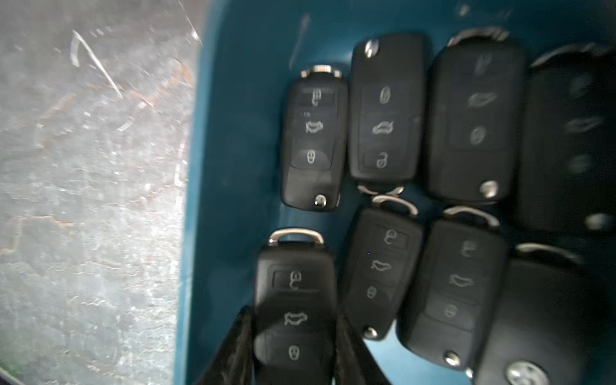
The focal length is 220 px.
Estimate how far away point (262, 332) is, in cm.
8.1
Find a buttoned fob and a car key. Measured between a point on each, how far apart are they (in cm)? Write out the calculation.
Buttoned fob: pixel (388, 235), depth ≈ 10.0 cm
Car key: pixel (315, 118), depth ≈ 10.5 cm
Gap across the image ≈ 6.2 cm
Depth gap = 10.5 − 10.0 = 0.5 cm
Distance = √(gap across the image² + depth gap²) = √(6.2² + 0.5²) = 6.2 cm
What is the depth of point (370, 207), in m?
0.104
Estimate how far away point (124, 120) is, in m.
0.166
